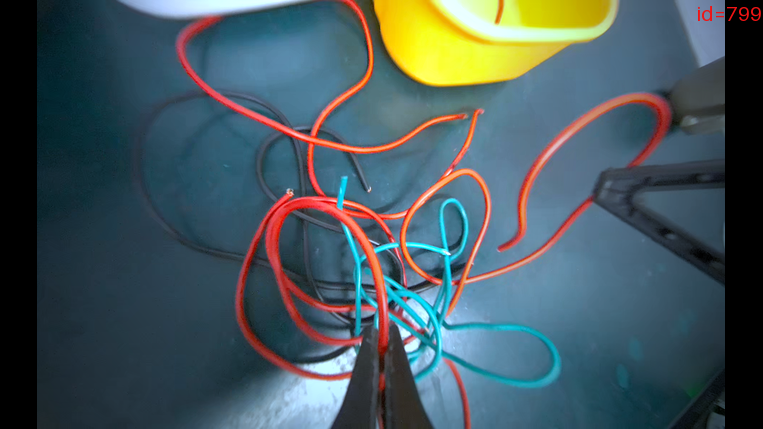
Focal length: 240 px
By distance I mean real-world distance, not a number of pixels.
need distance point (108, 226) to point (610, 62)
441 mm
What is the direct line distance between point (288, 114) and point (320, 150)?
28 mm
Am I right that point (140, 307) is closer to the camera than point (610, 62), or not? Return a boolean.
true
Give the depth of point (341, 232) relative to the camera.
146 mm
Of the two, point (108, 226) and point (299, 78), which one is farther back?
point (299, 78)
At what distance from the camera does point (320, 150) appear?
152 mm
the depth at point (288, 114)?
149 mm
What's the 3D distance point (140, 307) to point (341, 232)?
101 mm
